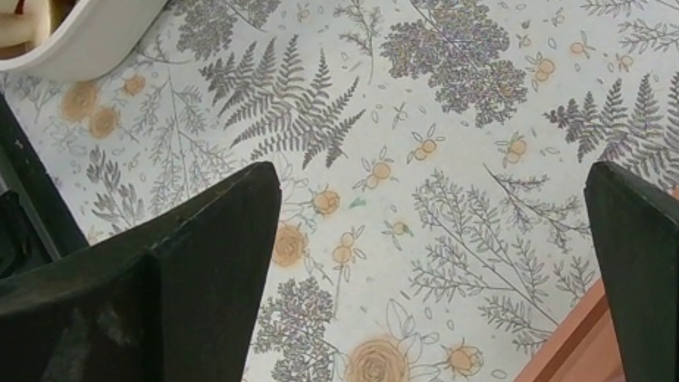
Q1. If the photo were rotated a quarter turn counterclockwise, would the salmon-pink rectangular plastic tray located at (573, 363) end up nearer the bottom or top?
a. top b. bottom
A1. a

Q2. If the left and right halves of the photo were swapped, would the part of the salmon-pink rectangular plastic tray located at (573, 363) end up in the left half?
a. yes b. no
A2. a

